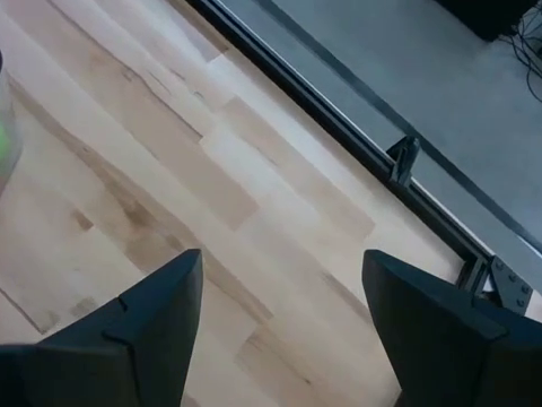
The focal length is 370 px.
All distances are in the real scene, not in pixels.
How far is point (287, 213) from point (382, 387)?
7.66 inches

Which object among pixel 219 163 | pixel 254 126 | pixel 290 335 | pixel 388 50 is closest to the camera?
pixel 290 335

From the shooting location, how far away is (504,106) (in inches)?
84.61

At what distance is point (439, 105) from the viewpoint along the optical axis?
196.8 centimetres

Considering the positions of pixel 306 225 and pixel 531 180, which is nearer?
pixel 306 225

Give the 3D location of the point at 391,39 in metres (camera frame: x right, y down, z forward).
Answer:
(0.668, -0.915, 2.054)

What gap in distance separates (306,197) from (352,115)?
139.8 centimetres

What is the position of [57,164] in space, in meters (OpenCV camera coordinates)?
(-0.201, -0.036, 0.336)

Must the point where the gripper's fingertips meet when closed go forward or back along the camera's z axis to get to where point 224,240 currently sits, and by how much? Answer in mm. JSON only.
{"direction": "forward", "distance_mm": 253}

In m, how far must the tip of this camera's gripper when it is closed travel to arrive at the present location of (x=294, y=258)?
0.275

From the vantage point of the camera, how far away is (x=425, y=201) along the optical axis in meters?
0.448

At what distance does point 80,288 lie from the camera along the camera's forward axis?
0.304 meters

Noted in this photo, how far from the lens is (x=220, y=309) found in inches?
13.28

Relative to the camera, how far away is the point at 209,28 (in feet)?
1.506

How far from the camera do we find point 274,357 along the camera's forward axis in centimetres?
33.7

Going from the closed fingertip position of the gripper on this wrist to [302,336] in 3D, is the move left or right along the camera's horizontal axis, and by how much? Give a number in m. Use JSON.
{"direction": "right", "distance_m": 0.023}

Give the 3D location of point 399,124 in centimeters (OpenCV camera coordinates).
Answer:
(62.0, -38.1, 179.8)

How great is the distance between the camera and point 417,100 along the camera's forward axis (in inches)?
75.66

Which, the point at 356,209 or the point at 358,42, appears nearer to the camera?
the point at 356,209

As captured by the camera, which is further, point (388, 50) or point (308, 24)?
point (388, 50)

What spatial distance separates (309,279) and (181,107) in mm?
231

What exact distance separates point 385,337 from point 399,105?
1934 millimetres

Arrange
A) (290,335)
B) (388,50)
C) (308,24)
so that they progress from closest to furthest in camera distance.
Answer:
(290,335) < (308,24) < (388,50)

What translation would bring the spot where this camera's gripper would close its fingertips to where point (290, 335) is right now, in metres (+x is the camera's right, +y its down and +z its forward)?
(0.012, 0.107, 0.240)

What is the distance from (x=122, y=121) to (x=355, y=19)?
197.6 centimetres

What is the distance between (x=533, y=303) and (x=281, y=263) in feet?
1.069

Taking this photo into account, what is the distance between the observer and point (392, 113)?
5.948ft
